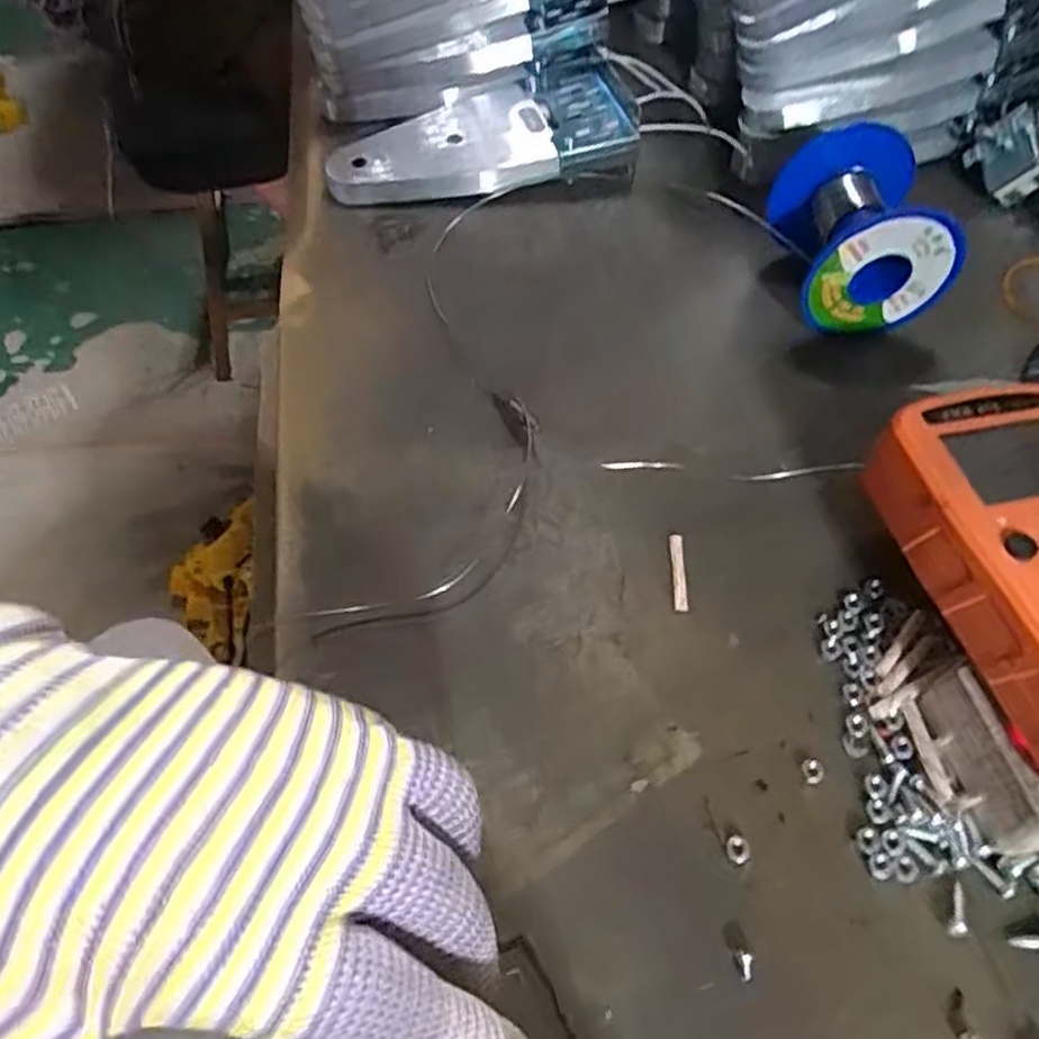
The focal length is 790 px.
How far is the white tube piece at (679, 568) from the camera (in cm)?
28.7
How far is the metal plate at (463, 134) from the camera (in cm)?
42.6
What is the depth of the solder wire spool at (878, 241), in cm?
35.2
